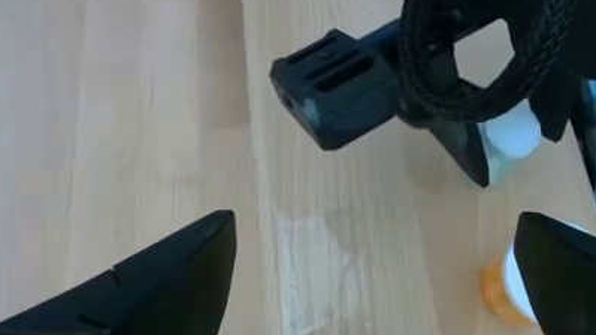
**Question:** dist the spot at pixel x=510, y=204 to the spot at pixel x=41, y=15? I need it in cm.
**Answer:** roughly 39.8 centimetres

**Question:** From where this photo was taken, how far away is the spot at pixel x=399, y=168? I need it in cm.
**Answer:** roughly 29.1 centimetres

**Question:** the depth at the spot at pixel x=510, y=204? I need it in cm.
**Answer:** roughly 27.6 centimetres

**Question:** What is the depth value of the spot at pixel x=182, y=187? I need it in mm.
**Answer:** roughly 352 millimetres

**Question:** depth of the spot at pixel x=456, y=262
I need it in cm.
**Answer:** roughly 26.9 centimetres

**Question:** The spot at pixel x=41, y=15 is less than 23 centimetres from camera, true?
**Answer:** nope

